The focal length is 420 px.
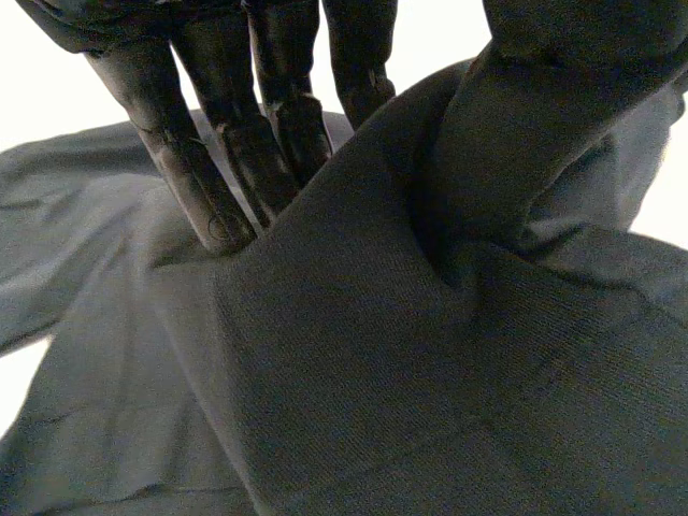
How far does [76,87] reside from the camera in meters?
0.637

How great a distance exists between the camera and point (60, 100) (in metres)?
0.637

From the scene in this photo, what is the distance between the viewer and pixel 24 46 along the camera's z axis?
1.965 feet
